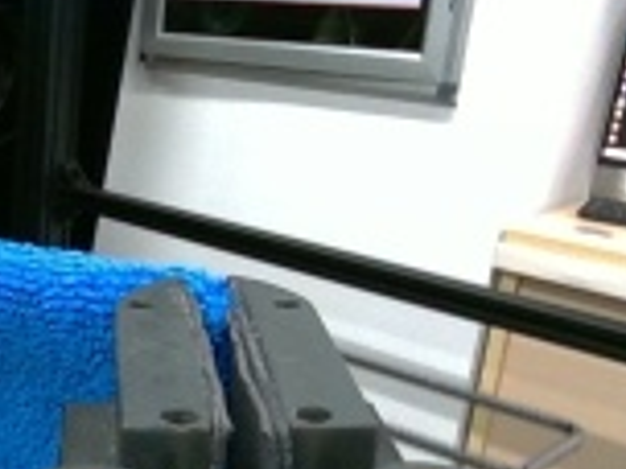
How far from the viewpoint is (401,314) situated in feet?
5.061

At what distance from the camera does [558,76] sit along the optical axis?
151.0cm

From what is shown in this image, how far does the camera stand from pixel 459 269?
1.478 m

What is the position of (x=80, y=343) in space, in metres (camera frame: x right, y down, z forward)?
(-0.034, 0.016, 0.127)

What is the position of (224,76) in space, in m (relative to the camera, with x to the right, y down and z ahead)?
(-0.167, -0.288, 1.658)

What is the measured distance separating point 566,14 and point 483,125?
222 millimetres

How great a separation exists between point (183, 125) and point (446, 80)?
1.719ft

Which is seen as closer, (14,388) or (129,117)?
(14,388)

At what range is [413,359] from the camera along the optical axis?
1.540 meters

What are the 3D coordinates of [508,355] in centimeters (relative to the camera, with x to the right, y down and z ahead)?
(30.1, 19.7, 150.9)

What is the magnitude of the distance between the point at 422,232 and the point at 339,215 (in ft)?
0.482

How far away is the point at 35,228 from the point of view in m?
1.511

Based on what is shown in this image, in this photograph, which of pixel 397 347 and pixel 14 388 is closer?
pixel 14 388

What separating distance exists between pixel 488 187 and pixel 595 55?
362 mm

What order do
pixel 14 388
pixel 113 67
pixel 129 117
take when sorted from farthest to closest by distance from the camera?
pixel 129 117
pixel 113 67
pixel 14 388

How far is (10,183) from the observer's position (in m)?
1.671

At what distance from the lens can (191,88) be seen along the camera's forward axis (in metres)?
1.701

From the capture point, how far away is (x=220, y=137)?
1675mm

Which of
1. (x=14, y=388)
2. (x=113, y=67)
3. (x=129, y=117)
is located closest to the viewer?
(x=14, y=388)

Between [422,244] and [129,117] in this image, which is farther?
[129,117]

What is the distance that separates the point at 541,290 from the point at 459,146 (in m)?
0.250

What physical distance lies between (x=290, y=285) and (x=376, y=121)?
0.330 meters

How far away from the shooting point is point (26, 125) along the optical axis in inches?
58.52
